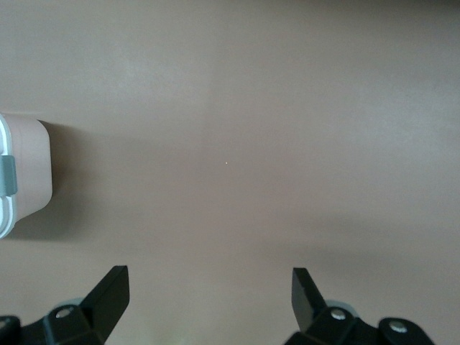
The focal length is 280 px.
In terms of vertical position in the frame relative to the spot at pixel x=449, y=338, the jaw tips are further up.
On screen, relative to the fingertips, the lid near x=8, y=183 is higher.
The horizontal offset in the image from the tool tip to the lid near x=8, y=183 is 33 cm to the left.
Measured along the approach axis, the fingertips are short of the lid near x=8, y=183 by 26 cm.
